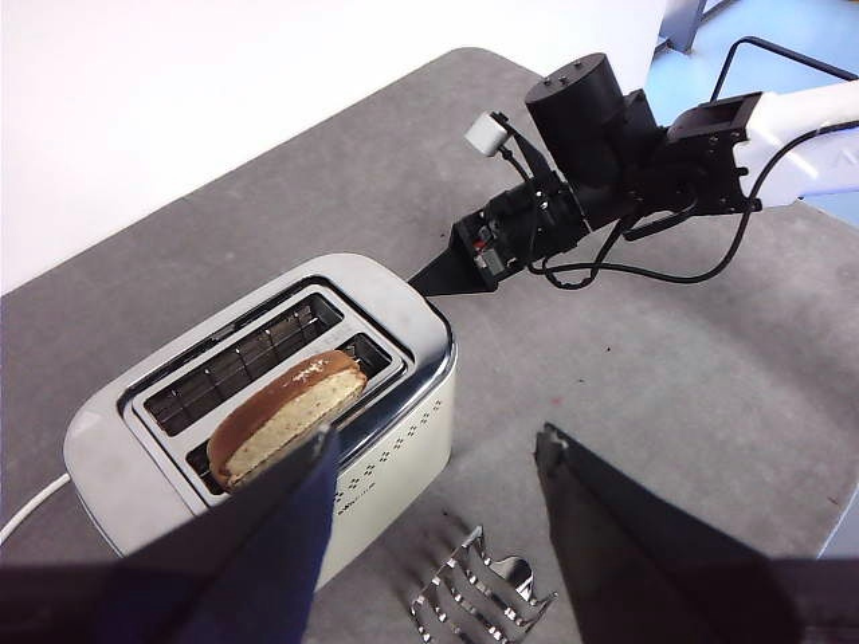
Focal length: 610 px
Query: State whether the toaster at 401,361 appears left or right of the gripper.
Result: In the photo, the toaster at 401,361 is found to the left of the gripper.
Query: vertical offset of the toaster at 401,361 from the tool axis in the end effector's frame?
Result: The up/down move of the end effector in its own frame that lines it up with the toaster at 401,361 is 10.0 cm down.
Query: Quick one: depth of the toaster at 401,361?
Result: The depth of the toaster at 401,361 is 42.0 cm.
